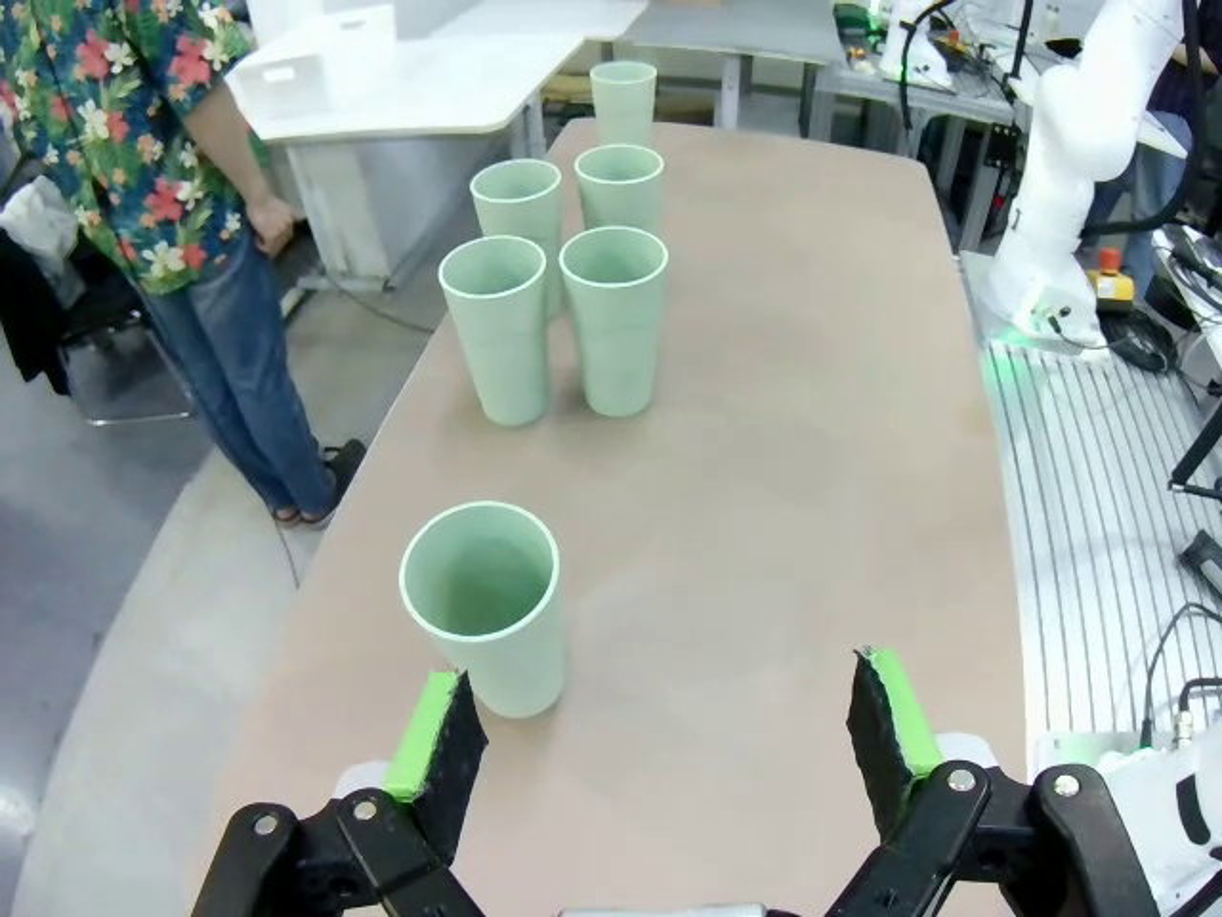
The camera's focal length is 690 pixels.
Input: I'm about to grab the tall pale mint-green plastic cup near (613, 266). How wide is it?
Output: 2.9 inches
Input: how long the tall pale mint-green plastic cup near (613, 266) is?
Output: 6.8 inches
